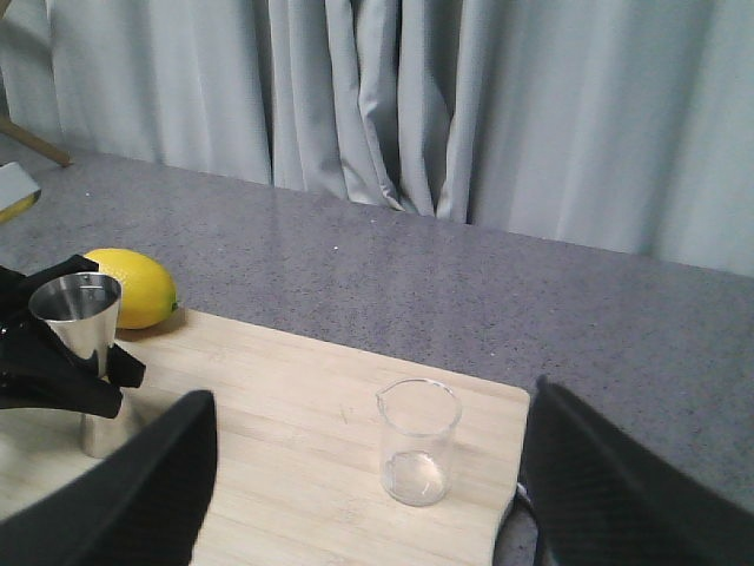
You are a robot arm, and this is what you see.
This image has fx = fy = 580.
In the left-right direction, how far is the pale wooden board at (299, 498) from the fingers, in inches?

My estimate is 1.8 in to the left.

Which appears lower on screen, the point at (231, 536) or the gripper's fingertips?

In the photo, the point at (231, 536) appears lower than the gripper's fingertips.

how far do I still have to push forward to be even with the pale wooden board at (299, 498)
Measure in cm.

I'd say 17.9 cm.

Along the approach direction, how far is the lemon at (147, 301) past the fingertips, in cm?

Roughly 32.4 cm.

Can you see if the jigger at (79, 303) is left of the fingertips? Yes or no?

Yes.

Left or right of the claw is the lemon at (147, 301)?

My answer: left.

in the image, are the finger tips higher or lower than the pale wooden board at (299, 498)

The finger tips are higher in the image.

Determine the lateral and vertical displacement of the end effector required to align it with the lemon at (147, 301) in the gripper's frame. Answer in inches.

Move 7.1 in to the left and 4.4 in down.

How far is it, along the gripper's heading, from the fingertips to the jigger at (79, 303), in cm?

About 22.7 cm, forward only.

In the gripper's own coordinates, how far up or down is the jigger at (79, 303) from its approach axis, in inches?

Go 2.8 in down.

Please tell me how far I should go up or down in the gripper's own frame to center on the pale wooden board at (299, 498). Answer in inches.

Shift 7.0 in down.

